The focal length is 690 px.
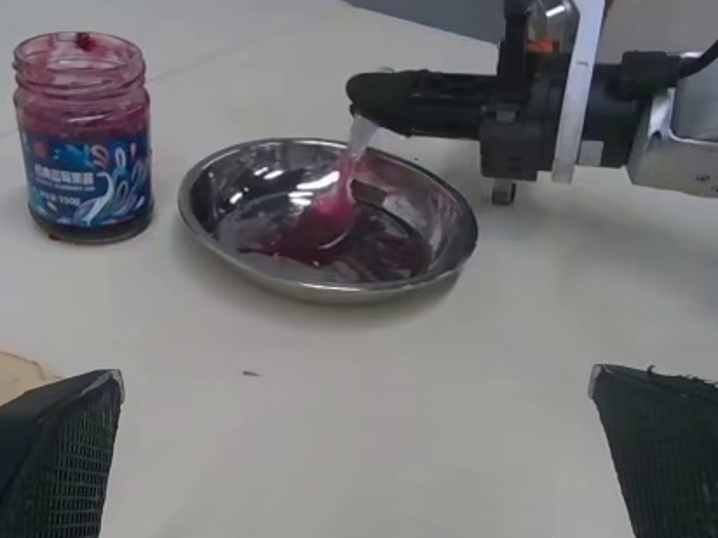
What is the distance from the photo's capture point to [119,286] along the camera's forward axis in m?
0.291

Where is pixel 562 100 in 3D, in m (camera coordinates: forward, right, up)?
(0.331, 0.093, 0.077)

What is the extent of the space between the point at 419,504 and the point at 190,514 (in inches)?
2.96

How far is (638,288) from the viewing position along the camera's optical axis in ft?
1.191

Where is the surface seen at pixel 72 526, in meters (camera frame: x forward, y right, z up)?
(0.075, -0.033, -0.030)

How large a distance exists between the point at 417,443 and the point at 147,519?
99 millimetres

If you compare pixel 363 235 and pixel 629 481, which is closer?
pixel 629 481

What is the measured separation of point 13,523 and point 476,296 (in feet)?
0.934

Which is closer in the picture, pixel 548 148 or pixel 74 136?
pixel 74 136

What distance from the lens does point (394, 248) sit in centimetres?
34.5

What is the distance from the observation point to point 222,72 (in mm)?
512

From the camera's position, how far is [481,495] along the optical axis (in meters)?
0.234

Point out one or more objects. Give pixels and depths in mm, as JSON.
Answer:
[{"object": "spoon", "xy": [352, 164], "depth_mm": 370}]

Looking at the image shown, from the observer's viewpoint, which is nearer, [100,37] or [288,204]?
[100,37]

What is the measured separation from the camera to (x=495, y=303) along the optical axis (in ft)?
1.077

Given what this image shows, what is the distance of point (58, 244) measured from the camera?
309 mm

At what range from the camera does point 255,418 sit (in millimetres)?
244

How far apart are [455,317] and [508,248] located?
7.4cm
